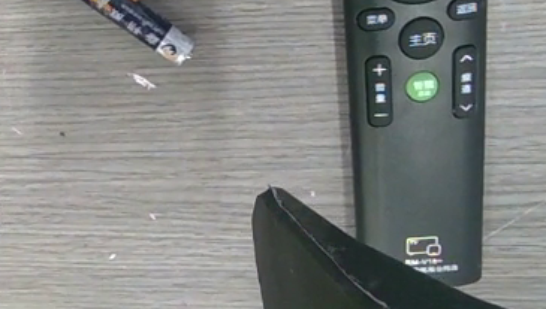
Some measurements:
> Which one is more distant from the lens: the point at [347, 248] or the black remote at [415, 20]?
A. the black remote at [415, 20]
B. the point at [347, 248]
A
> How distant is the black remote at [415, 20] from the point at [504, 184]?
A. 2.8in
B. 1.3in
A
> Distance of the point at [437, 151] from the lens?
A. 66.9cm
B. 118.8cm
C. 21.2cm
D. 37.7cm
C
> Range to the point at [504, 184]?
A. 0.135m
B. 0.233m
B
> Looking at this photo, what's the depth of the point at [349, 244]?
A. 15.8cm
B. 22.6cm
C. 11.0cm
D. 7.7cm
C
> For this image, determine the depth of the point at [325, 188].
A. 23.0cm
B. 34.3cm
A
